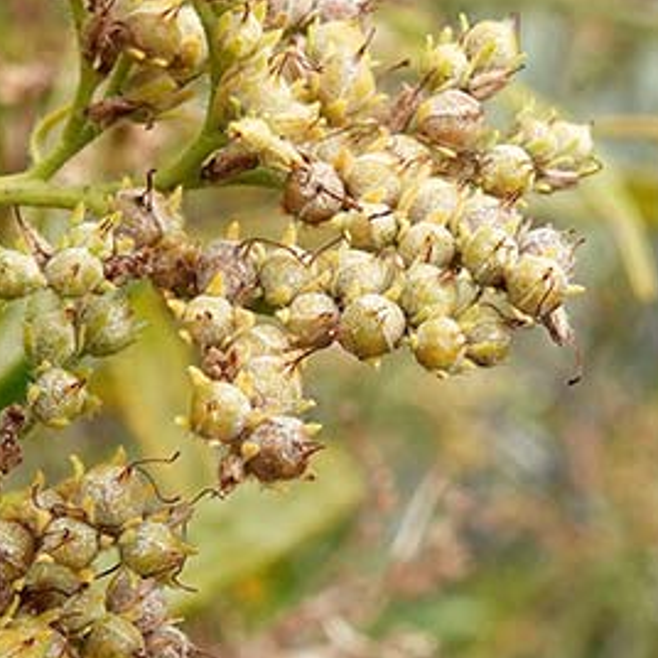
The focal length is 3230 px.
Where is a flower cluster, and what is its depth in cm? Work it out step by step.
Position in the image: (65, 310)
Opposite edges: (67, 423), (74, 219)
Apparent size = sqrt((74 - 67)^2 + (423 - 219)^2) = 204 px
Real size ≈ 1.1 cm
Distance = focal length * real size / apparent size = 3230 * 1.1 / 204 = 17.4 cm
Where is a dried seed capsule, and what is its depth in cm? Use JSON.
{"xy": [15, 649], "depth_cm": 16.8}
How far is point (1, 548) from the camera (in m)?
0.169
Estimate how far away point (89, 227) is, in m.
0.174
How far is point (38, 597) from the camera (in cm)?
17.2
